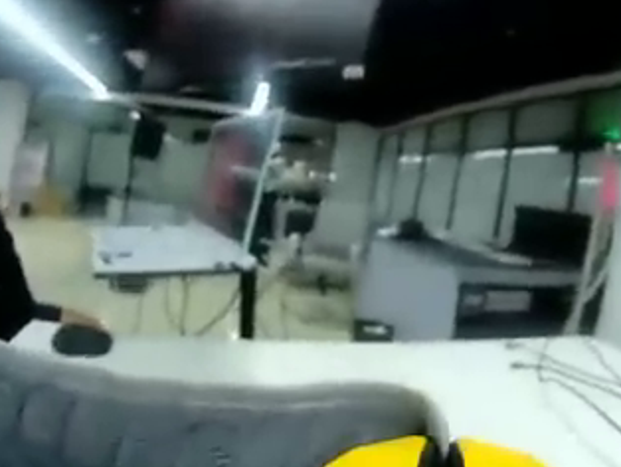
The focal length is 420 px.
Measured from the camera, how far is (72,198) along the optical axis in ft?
13.020

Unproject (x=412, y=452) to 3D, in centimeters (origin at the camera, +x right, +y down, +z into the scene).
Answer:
(2.3, 5.5, 9.3)

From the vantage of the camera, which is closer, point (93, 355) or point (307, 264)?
point (93, 355)

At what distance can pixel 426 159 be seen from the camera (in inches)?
207.96

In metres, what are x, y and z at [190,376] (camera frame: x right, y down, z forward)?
(-0.168, 0.184, 0.525)

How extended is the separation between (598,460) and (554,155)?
3921 millimetres

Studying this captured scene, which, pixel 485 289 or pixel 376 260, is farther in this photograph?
pixel 376 260

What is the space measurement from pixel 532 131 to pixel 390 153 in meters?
1.975

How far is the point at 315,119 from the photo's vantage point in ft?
16.094

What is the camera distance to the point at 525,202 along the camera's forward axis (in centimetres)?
387.4

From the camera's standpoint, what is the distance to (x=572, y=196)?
10.708 ft

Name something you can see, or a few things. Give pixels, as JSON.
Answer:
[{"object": "black cable", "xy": [620, 398]}]

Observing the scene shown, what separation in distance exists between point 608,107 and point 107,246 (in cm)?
383.6

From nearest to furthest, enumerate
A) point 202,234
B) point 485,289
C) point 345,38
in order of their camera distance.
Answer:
point 345,38 → point 202,234 → point 485,289

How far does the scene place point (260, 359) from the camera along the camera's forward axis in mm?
616

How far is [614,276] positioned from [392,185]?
3.507 metres

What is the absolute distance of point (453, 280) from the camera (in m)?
2.128

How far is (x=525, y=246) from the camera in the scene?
3.238 meters
